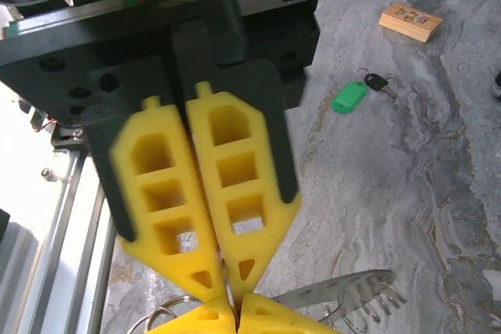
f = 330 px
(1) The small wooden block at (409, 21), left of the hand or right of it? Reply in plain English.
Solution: Right.
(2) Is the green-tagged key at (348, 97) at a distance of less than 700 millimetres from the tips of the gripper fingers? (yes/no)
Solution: Yes.
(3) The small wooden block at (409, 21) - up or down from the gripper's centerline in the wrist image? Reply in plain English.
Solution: I'd say up.
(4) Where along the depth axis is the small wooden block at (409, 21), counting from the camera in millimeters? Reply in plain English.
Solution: It's about 368 millimetres away.
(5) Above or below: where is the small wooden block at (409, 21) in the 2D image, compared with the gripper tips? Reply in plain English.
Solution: The small wooden block at (409, 21) appears above the gripper tips in the 2D image.
